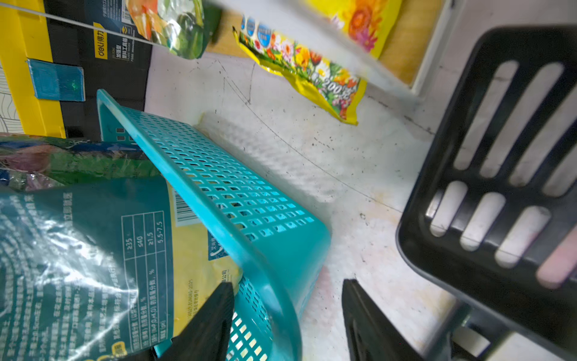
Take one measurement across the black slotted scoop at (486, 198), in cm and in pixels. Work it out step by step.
True size ≈ 11.9 cm
Edges: (486, 32), (486, 312)
Size in pixels = 312 - 32 = 280 px
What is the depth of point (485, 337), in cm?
10.4
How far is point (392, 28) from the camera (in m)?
0.097
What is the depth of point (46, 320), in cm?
14.3
